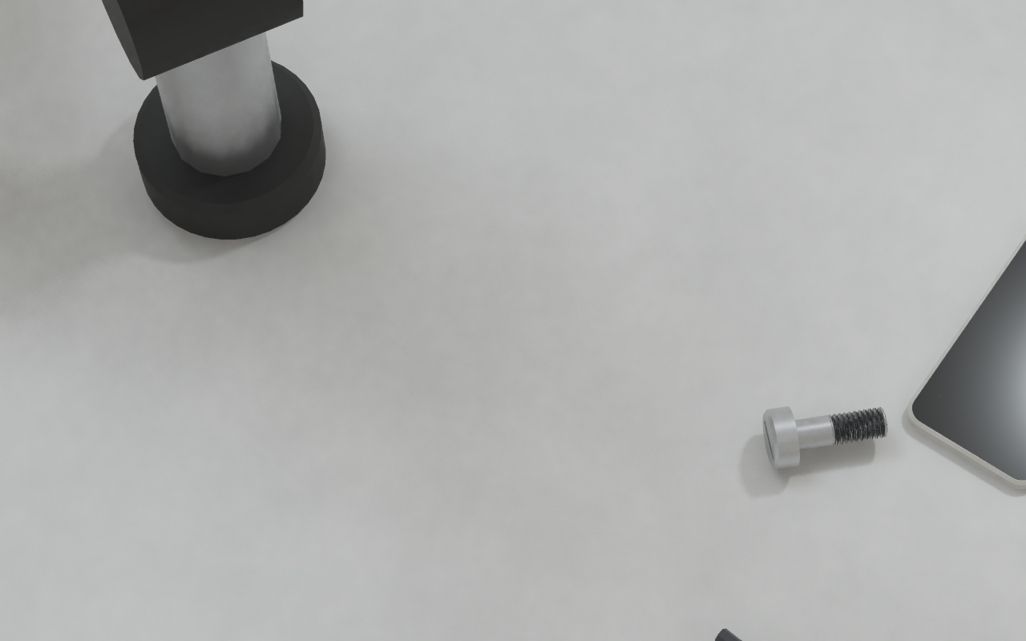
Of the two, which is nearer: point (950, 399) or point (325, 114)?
point (950, 399)

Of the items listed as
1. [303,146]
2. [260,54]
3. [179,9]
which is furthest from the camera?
[303,146]

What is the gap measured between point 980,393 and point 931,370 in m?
0.03

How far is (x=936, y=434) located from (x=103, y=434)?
42.2 cm

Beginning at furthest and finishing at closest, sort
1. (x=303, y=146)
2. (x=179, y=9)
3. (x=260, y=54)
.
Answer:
1. (x=303, y=146)
2. (x=260, y=54)
3. (x=179, y=9)

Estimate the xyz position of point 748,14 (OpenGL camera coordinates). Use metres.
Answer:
(0.131, 0.170, -1.319)

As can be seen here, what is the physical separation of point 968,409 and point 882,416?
0.160ft

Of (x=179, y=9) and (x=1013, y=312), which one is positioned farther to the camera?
(x=1013, y=312)

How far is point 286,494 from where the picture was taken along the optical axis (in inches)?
46.86

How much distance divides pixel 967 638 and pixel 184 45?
0.47 metres

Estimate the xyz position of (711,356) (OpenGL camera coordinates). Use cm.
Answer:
(10.2, -1.9, -122.3)

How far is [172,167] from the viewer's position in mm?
1237

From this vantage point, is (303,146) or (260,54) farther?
(303,146)

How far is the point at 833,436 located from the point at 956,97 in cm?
22.7

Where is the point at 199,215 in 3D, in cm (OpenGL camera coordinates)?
(-16.3, 5.4, -123.3)

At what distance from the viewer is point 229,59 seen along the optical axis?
114.5cm

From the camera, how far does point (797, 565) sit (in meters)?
1.17

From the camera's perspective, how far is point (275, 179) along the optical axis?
1233 millimetres

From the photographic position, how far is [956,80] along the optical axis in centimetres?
129.8

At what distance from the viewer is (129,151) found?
4.208 feet

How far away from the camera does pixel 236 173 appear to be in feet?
4.05

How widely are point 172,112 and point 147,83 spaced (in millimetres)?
114

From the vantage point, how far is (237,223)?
1238 mm
